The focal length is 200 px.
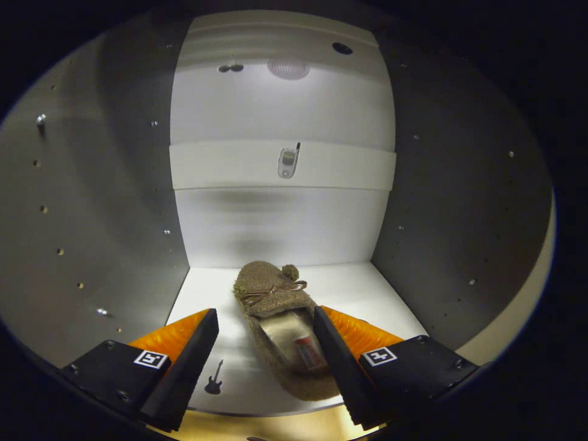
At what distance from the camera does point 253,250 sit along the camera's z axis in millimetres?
317

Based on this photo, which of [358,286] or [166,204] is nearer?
[166,204]

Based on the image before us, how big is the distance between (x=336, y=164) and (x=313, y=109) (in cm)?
9.8

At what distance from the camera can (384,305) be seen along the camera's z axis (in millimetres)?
250

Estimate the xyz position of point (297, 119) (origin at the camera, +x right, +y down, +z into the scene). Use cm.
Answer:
(1.0, -16.1, 24.8)

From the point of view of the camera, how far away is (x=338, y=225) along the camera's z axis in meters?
0.325

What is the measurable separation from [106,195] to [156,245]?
10.7cm

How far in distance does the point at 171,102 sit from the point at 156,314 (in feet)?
1.065

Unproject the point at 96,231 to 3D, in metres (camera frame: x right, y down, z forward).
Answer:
(-0.144, 0.008, 0.094)

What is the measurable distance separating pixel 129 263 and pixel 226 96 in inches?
10.41

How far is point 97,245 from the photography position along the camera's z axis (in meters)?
0.093

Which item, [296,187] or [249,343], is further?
[296,187]

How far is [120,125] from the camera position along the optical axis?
108 millimetres

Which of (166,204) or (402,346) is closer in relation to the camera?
(402,346)

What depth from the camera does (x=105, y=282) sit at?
95 mm

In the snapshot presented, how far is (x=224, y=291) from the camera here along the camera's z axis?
0.830 ft

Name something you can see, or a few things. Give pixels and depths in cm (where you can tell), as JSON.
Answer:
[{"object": "open shoe cabinet", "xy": [275, 226], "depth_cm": 30.6}, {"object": "cabinet floor", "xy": [361, 294], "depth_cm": 27.4}, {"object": "small guitar-shaped sticker", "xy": [214, 378]}, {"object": "fuzzy brown slipper", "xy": [275, 306]}, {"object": "grey side walls", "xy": [73, 214]}, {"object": "white shelf board", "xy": [238, 165], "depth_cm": 25.8}]

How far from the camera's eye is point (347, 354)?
0.079m
